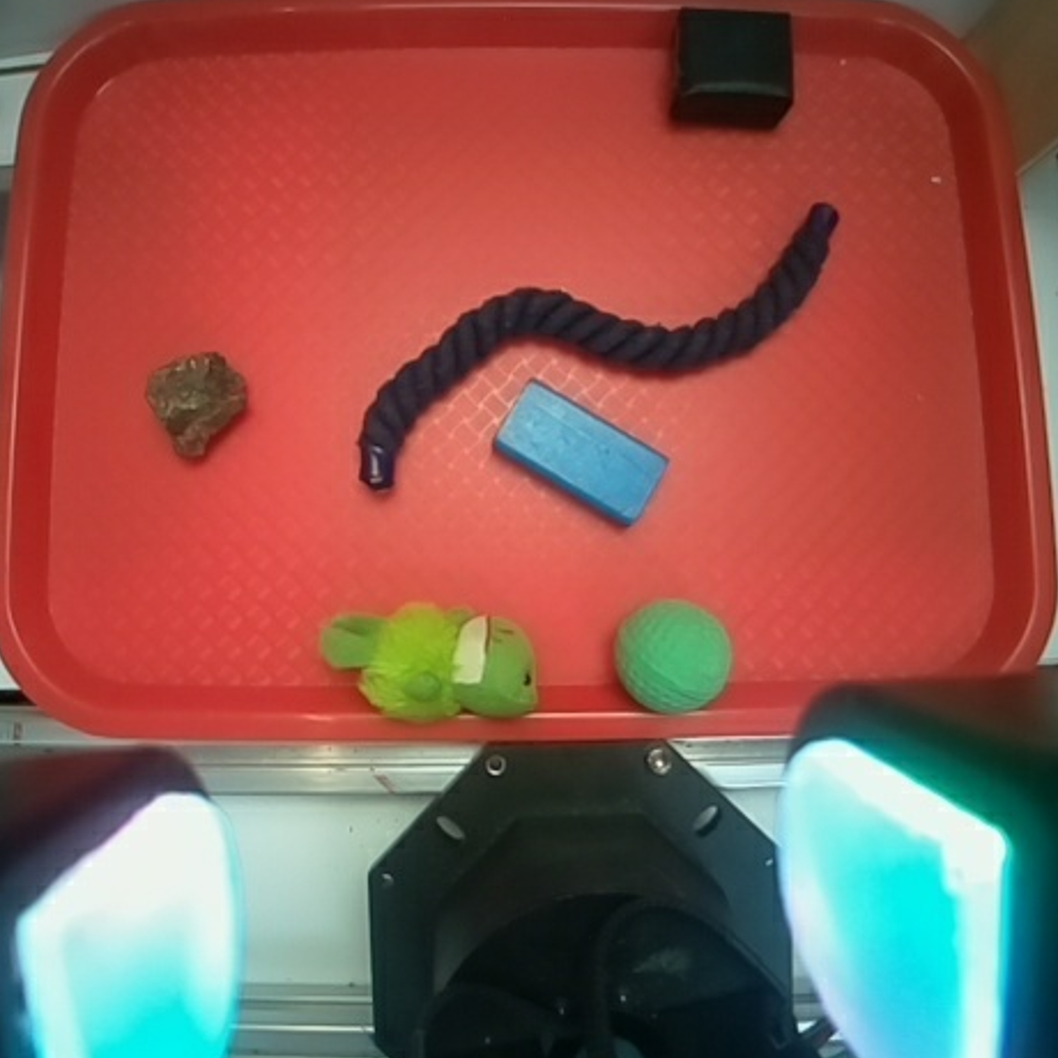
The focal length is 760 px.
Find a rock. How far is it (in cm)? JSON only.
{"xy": [194, 403], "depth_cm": 26.7}
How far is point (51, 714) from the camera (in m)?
0.268
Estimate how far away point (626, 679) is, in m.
0.267
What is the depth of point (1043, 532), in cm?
28.1
